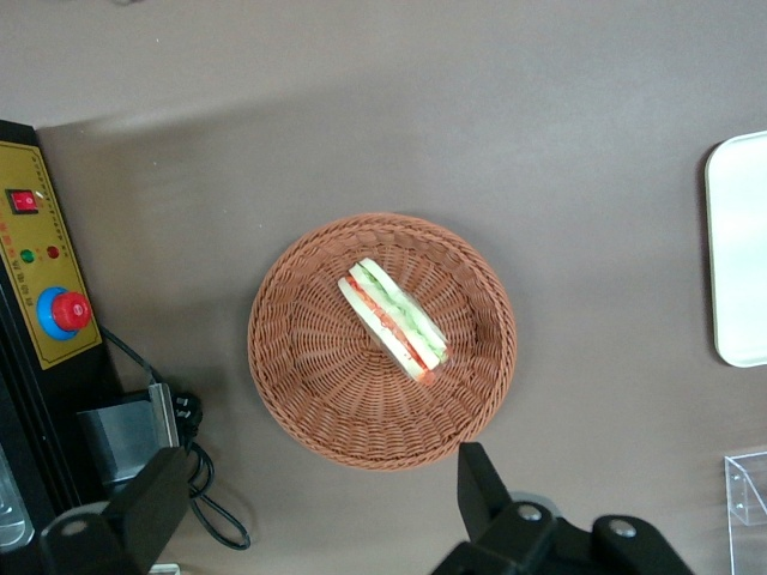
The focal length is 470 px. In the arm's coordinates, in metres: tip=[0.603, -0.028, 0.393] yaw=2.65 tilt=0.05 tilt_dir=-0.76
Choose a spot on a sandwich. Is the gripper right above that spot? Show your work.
Sandwich: pixel (393, 320)
Spot straight below the gripper: (387, 296)
Error right in the picture: about 0.007 m
Error up in the picture: about -0.021 m
Picture right, in the arm's axes = (cos(yaw), sin(yaw)) = (cos(2.65), sin(2.65)) = (-0.882, 0.472)
Picture up, in the arm's axes = (-sin(yaw), cos(yaw)) = (-0.472, -0.882)
Move = error right * picture right + error up * picture up = 0.007 * (-0.882, 0.472) + (-0.021) * (-0.472, -0.882) = (0.004, 0.022) m
Goal = tip + move = (0.603, -0.028) + (0.004, 0.022) = (0.607, -0.006) m
Distance to move = sqrt(0.004^2 + 0.022^2) = 0.022 m
Lined up (within 0.02 m)? 0.022 >= 0.02, so no
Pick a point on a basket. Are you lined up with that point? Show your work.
Basket: pixel (310, 361)
Spot straight below the gripper: (387, 296)
Error right in the picture: about -0.095 m
Error up in the picture: about -0.087 m
Picture right, in the arm's axes = (cos(yaw), sin(yaw)) = (cos(2.65), sin(2.65)) = (-0.882, 0.472)
Picture up, in the arm's axes = (-sin(yaw), cos(yaw)) = (-0.472, -0.882)
Move = error right * picture right + error up * picture up = -0.095 * (-0.882, 0.472) + (-0.087) * (-0.472, -0.882) = (0.125, 0.032) m
Goal = tip + move = (0.603, -0.028) + (0.125, 0.032) = (0.728, 0.004) m
Distance to move = sqrt(0.125^2 + 0.032^2) = 0.129 m
Lined up (within 0.02 m)? 0.129 >= 0.02, so no
